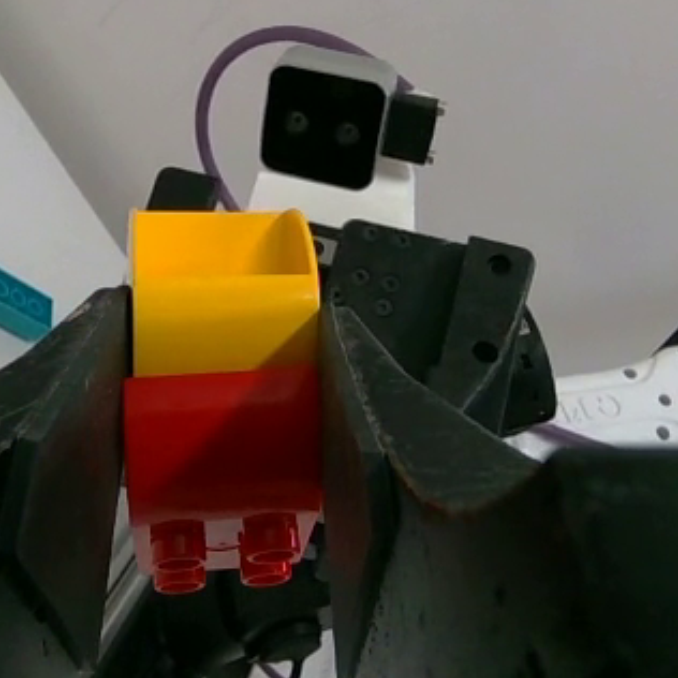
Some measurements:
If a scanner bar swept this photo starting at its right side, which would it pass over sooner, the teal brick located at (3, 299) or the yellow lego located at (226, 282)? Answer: the yellow lego
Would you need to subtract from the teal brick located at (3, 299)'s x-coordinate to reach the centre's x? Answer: no
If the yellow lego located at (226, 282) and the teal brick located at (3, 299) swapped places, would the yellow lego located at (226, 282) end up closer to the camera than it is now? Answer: no
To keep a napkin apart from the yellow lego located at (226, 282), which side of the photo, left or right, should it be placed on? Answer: right
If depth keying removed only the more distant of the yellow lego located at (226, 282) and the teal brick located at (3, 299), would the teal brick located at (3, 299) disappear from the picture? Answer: yes
